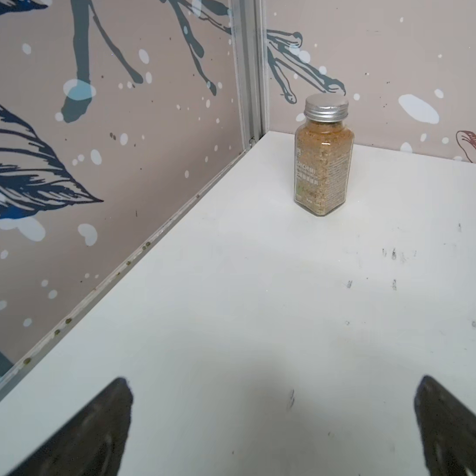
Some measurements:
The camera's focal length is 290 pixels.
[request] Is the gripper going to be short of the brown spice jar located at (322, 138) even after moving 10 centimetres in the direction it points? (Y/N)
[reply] Y
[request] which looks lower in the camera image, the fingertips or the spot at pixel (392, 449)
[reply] the spot at pixel (392, 449)
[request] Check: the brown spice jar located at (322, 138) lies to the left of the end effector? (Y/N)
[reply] N
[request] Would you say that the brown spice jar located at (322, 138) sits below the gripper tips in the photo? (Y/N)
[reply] N
